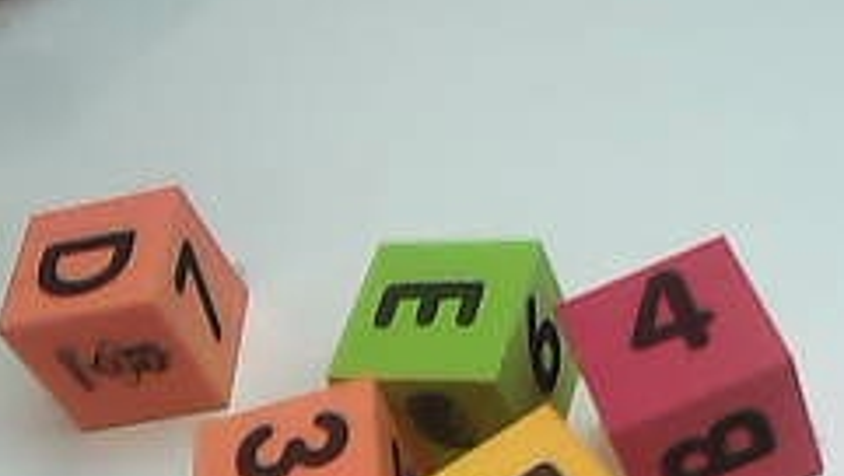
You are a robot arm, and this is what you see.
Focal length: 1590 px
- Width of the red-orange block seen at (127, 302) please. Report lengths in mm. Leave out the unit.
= 77
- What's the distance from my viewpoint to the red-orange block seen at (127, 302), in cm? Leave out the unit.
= 47.0
